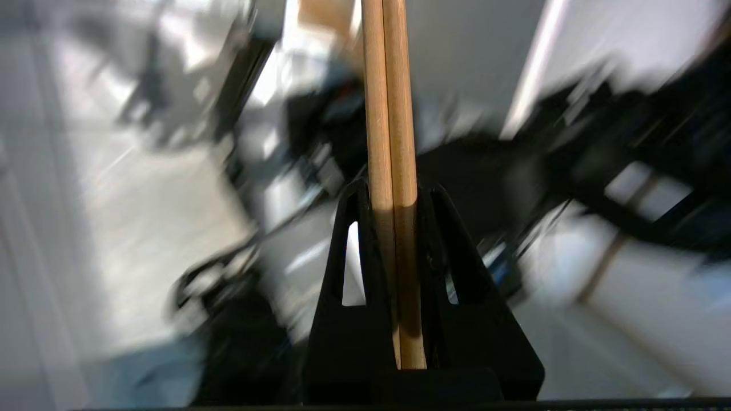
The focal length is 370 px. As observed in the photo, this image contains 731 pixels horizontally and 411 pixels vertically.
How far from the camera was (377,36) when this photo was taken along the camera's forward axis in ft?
0.385
